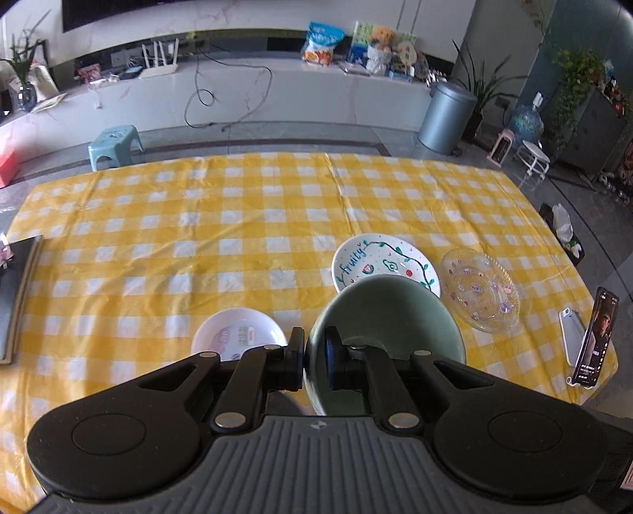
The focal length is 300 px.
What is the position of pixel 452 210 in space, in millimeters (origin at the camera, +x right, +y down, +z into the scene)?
(256, -100, 512)

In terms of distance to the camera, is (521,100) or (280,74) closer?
(280,74)

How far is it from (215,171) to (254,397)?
1.583 ft

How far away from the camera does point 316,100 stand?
1399 mm

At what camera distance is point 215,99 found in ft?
4.154

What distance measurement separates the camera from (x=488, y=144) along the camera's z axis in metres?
1.751

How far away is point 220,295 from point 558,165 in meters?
3.217

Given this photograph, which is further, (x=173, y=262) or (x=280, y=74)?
(x=280, y=74)

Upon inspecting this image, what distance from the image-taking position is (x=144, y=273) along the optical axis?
33.5cm

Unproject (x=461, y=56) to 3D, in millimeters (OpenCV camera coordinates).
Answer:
(968, -1393, 1439)

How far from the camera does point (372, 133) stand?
5.076 ft

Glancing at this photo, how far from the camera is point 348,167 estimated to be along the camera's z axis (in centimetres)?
54.0

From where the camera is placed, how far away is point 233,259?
0.371 m

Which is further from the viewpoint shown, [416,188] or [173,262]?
[416,188]

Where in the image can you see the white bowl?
(237, 334)

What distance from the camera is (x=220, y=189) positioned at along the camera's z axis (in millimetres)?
450

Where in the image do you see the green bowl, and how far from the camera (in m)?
(390,330), 0.185 m

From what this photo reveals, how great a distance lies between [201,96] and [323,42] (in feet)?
2.399

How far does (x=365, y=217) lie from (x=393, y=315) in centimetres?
29.7
